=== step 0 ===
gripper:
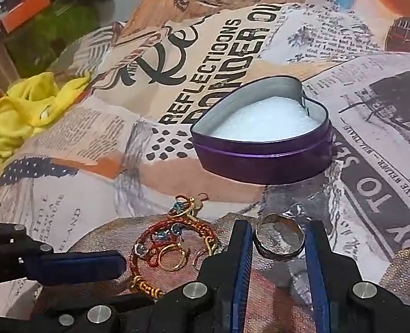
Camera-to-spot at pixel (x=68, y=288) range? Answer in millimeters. 182 millimeters.
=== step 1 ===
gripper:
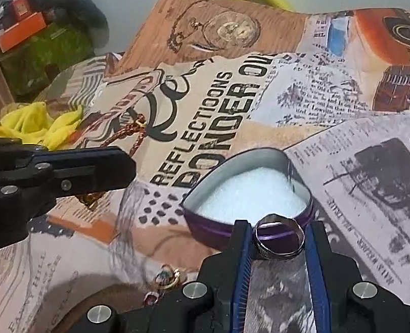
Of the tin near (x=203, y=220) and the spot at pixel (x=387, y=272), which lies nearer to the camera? The spot at pixel (x=387, y=272).
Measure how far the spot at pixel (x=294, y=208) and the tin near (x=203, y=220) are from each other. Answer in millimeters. 69 millimeters.
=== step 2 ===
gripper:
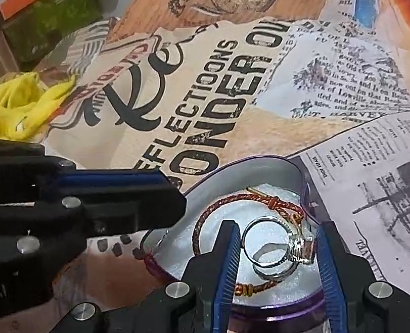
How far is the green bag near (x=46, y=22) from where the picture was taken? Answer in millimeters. 1317 millimeters.
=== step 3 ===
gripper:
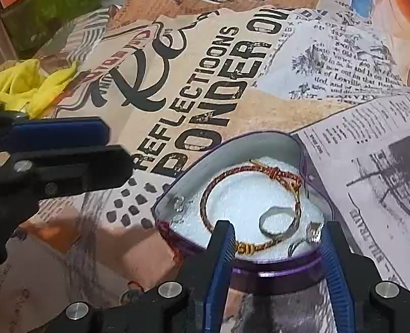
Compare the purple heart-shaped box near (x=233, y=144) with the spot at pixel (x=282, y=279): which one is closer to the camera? The spot at pixel (x=282, y=279).
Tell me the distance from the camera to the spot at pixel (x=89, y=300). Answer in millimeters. 175 millimeters.
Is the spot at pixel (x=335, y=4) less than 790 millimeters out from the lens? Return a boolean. True
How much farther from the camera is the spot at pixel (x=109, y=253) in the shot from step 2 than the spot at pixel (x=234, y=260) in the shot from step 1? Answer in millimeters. 109 millimeters.
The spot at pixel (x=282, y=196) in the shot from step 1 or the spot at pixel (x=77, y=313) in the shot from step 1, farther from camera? The spot at pixel (x=282, y=196) in the shot from step 1.
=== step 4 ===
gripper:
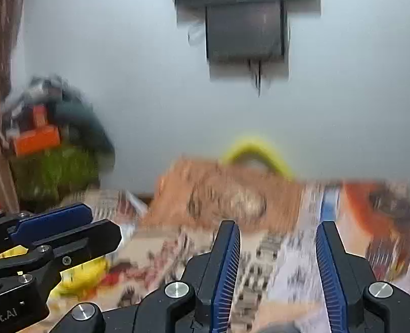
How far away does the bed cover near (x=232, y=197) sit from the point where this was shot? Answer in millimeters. 853 millimeters.
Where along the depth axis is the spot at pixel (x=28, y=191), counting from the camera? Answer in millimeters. 1704 millimeters.
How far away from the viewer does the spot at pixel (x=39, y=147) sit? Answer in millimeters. 1566 millimeters.
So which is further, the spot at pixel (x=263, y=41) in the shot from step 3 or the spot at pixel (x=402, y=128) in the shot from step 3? The spot at pixel (x=263, y=41) in the shot from step 3.
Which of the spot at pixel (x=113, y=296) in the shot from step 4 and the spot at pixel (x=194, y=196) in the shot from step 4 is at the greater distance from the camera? The spot at pixel (x=194, y=196) in the shot from step 4.
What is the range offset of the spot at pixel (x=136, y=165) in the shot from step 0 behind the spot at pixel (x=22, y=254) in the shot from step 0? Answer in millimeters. 123 millimeters.
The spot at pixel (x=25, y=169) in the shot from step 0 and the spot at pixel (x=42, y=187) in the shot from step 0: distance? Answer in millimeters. 47 millimeters.
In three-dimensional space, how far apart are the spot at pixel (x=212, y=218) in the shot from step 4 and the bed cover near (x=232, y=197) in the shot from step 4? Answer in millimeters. 94 millimeters.
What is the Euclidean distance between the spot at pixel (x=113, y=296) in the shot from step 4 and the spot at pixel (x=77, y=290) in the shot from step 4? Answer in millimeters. 192 millimeters.
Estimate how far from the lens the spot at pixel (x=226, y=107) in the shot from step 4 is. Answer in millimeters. 1649 millimeters.
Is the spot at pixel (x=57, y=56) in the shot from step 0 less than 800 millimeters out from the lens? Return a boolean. False
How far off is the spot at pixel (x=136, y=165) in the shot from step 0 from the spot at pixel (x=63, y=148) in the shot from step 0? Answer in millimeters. 81 millimeters.
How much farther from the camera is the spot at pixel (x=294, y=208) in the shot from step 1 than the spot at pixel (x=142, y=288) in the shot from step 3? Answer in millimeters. 45 millimeters.
